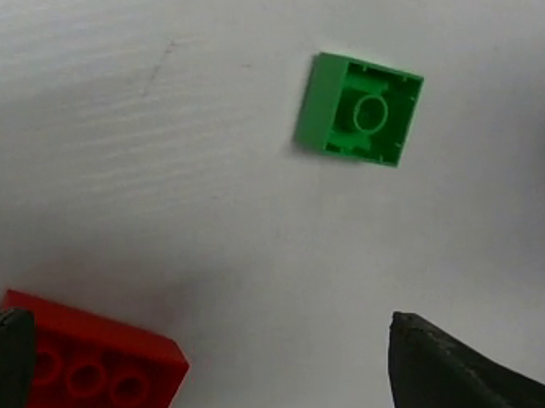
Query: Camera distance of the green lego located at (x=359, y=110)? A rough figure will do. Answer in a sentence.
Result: From the viewpoint of this photo, the green lego located at (x=359, y=110) is 22 centimetres away.
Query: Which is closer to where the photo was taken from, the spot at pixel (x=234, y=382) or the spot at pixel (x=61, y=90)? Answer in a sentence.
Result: Of the spot at pixel (x=234, y=382) and the spot at pixel (x=61, y=90), the one in front from the camera's view is the spot at pixel (x=61, y=90).
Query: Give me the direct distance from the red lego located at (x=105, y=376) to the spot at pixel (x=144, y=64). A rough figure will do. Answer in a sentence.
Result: distance from the red lego located at (x=105, y=376) to the spot at pixel (x=144, y=64) is roughly 10 centimetres
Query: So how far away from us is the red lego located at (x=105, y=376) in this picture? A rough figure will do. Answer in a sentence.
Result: The red lego located at (x=105, y=376) appears at a camera distance of 21 centimetres.
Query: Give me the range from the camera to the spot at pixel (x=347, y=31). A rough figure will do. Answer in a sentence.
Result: From the lens, the spot at pixel (x=347, y=31) is about 23 centimetres away.
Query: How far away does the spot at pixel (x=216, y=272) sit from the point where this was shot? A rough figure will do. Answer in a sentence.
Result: Looking through the camera, the spot at pixel (x=216, y=272) is about 24 centimetres away.
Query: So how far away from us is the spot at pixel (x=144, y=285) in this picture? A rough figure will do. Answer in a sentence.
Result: The distance from the camera to the spot at pixel (x=144, y=285) is 23 centimetres.
